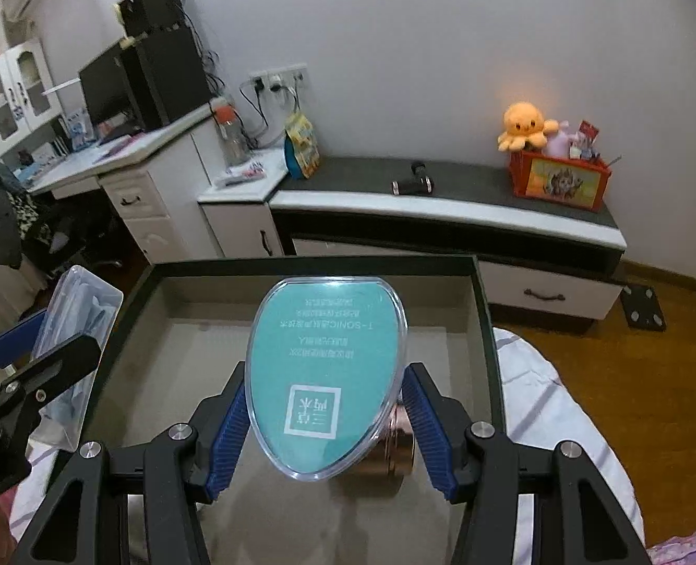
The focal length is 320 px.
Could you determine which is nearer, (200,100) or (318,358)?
(318,358)

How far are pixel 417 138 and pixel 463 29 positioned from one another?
0.452 m

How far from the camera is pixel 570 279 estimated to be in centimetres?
83.0

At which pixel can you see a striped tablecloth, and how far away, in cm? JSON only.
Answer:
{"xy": [544, 401], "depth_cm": 18.2}

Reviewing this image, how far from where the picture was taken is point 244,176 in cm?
106.5

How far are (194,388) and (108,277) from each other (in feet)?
5.981

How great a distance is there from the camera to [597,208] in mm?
800

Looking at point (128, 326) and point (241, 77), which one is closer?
point (128, 326)

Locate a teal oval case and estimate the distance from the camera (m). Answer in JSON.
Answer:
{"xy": [327, 375], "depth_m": 0.089}

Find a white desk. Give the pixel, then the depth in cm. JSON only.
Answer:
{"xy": [135, 157], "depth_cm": 78.1}

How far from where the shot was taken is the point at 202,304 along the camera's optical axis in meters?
0.278

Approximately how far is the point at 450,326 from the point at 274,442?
0.185 meters

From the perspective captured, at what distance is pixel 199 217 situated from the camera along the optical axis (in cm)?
109.0

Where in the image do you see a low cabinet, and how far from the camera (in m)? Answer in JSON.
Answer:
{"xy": [440, 203], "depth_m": 0.894}

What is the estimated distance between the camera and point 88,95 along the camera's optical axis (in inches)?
39.35

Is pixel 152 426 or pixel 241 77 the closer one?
pixel 152 426

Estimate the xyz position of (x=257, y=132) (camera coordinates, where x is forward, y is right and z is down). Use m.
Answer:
(1.198, -0.368, -0.627)

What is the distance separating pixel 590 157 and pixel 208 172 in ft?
4.457

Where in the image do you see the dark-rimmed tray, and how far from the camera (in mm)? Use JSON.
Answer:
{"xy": [314, 263], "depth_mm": 240}

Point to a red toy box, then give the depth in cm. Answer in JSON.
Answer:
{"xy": [562, 177], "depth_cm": 78.7}

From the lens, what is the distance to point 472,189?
933mm

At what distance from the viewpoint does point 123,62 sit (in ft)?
2.314

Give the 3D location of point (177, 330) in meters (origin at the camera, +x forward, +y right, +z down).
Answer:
(0.266, -0.158, 0.044)
